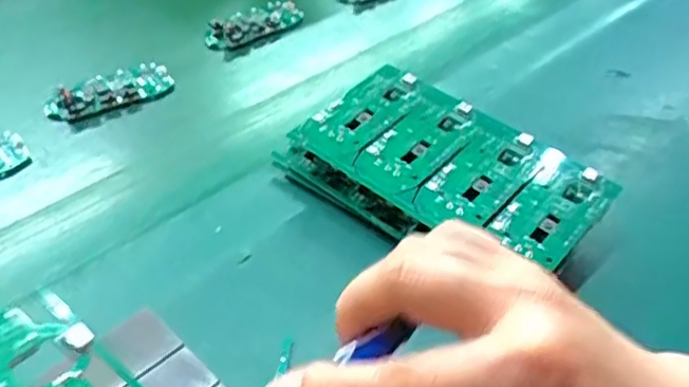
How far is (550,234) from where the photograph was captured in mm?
406

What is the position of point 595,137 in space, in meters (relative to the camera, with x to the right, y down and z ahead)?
(0.192, -0.042, 0.521)

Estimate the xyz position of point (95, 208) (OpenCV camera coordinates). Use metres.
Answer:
(-0.162, 0.010, 0.445)

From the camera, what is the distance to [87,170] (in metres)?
0.479

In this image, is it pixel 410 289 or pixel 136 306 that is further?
pixel 136 306

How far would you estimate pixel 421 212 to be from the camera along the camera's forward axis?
16.29 inches

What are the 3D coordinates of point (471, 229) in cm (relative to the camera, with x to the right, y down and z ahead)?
(4.8, 1.4, 25.5)

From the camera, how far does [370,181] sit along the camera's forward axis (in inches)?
16.83

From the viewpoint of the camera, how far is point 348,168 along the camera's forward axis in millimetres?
434

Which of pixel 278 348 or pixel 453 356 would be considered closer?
pixel 453 356

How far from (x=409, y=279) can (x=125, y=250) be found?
9.60 inches

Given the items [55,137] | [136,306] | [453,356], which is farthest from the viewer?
[55,137]

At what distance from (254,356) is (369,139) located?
0.545 ft

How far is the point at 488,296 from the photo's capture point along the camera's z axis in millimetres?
211

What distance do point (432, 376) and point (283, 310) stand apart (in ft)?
0.674

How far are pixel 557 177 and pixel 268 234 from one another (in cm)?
18.8

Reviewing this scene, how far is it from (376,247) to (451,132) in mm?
99

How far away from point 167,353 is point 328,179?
0.160m

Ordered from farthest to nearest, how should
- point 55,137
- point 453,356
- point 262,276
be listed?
point 55,137, point 262,276, point 453,356

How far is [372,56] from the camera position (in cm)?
59.0

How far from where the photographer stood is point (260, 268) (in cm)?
41.4

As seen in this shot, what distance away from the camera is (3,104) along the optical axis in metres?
0.520

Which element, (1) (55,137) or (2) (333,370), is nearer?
(2) (333,370)
